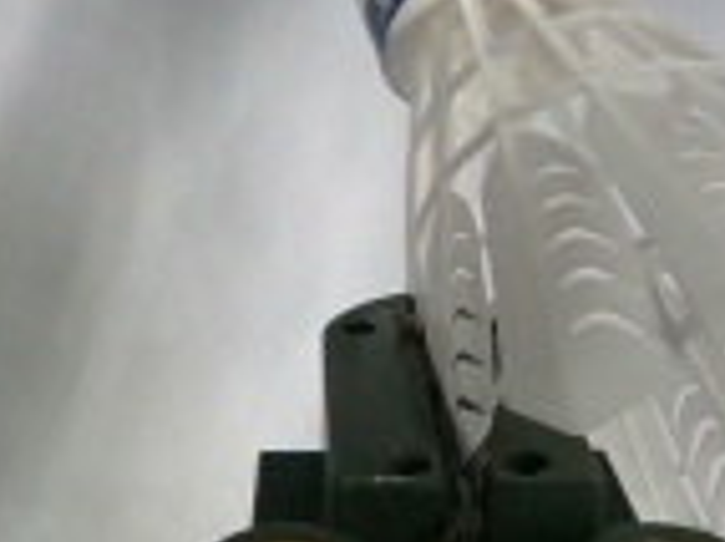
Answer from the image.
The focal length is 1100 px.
distance camera to the shuttlecock @ x=656, y=245 (centimetres) ... 8.6
camera range to the spot at pixel x=119, y=483 (centimetres) ... 18.3
the shuttlecock @ x=656, y=245 / the spot at pixel x=119, y=483 distance (centimetres) ... 12.3
dist the spot at pixel x=392, y=7 to the spot at pixel x=504, y=53 (centimetres) ... 1.3
shallower of the spot at pixel x=468, y=240 and the spot at pixel x=164, y=164 ... spot at pixel x=468, y=240
range the spot at pixel x=362, y=195 to the spot at pixel x=17, y=119 (centimetres) ... 6.6
the spot at pixel x=504, y=53-the spot at pixel x=362, y=195 closer to camera ... spot at pixel x=504, y=53
the spot at pixel x=17, y=119 camera depth (centimetres) ... 19.3
